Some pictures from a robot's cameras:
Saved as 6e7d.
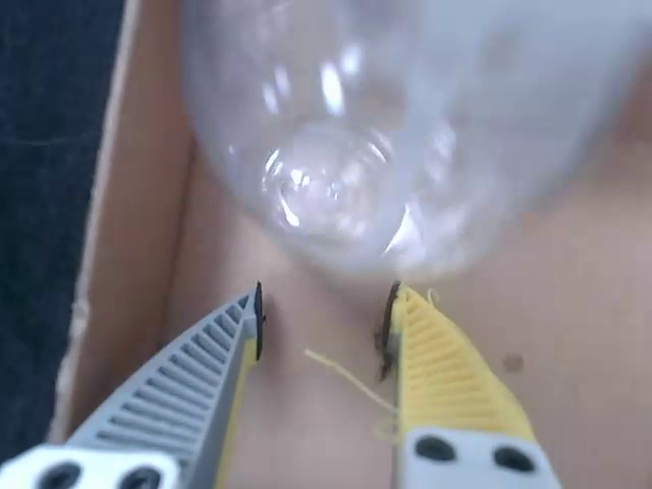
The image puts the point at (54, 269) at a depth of 13.3 cm.
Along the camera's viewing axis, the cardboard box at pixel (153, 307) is 13.1 cm out.
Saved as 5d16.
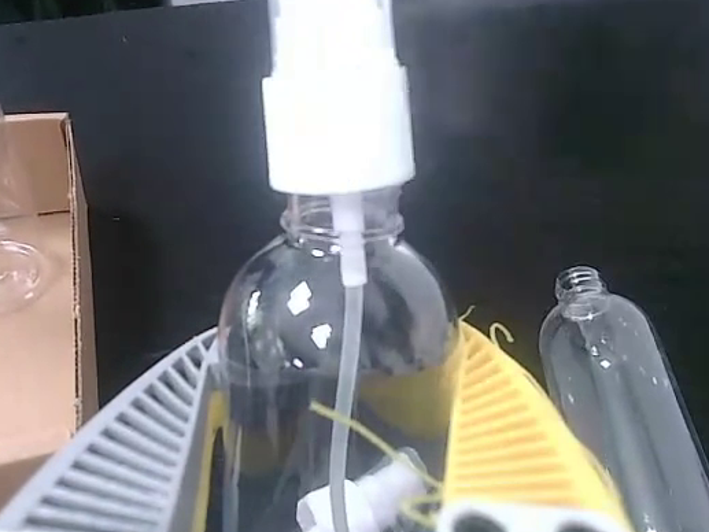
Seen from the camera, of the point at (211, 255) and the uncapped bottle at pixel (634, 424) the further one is the point at (211, 255).
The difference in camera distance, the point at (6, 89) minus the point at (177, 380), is 26.4 cm.
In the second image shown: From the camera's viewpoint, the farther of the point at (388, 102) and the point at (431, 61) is the point at (431, 61).
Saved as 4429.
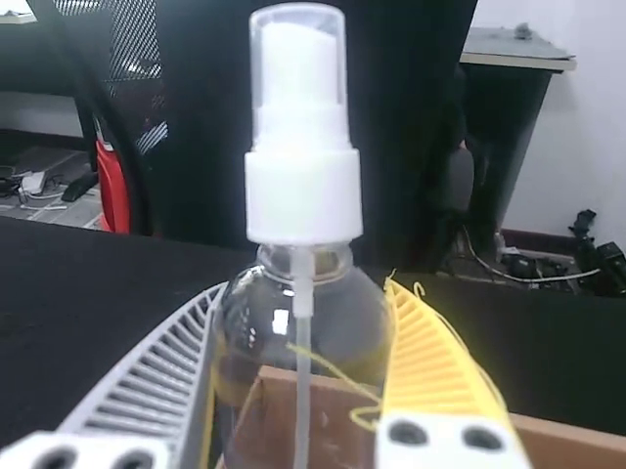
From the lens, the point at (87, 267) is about 31.4 cm away.
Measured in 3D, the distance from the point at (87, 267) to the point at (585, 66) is 147.6 cm.
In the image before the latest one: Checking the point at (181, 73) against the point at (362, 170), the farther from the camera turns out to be the point at (181, 73).
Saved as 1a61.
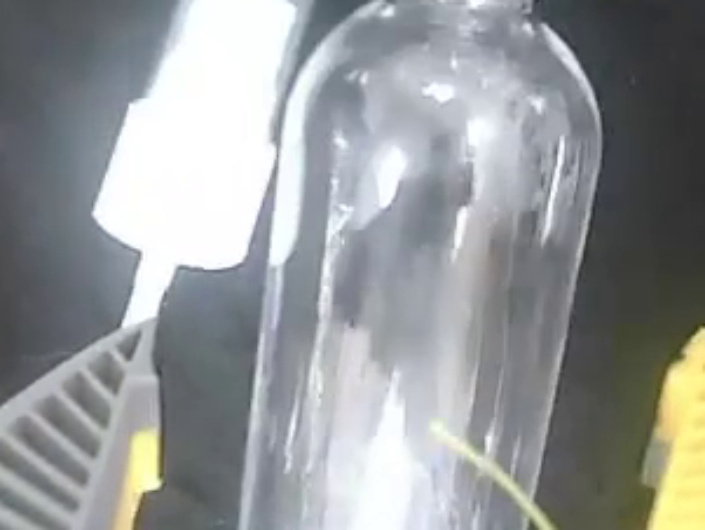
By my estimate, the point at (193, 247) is 15.7 cm from the camera.
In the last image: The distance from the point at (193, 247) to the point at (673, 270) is 7.6 cm.
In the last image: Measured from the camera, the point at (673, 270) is 17.3 cm away.
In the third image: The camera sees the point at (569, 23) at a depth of 128.1 cm.
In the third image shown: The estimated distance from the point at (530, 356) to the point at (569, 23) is 138.2 cm.
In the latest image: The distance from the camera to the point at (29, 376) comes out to 18.3 cm.
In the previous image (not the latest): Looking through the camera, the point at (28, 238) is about 34.4 cm away.
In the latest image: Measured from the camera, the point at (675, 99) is 16.5 cm away.
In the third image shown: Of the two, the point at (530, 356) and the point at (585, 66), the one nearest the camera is the point at (530, 356).
